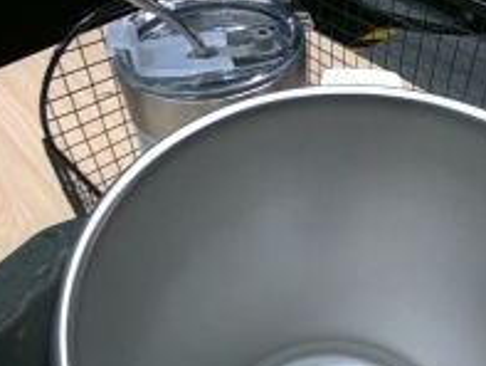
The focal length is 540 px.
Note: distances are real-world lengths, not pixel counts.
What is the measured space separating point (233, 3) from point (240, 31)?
21 mm

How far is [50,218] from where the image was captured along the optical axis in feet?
1.368

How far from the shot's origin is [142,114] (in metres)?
0.239

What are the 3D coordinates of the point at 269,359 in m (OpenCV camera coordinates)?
(0.006, 0.036, 0.108)

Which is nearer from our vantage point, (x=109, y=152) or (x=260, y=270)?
(x=260, y=270)

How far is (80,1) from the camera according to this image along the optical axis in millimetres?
982

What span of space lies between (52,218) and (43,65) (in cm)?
21.1

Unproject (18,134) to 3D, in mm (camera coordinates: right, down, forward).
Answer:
(-191, -41, 489)

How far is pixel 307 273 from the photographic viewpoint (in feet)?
0.340

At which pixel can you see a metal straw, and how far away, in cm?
(137, 1), 22.6 cm

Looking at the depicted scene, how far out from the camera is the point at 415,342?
4.03 inches

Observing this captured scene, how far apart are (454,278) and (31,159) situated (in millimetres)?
427

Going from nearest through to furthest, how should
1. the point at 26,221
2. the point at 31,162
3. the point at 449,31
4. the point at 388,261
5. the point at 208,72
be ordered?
the point at 388,261 < the point at 208,72 < the point at 26,221 < the point at 31,162 < the point at 449,31

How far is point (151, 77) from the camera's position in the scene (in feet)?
0.757

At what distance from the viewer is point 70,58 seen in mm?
569

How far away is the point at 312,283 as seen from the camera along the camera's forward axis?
105 millimetres

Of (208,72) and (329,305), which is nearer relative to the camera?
(329,305)

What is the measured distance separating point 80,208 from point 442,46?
1498 mm
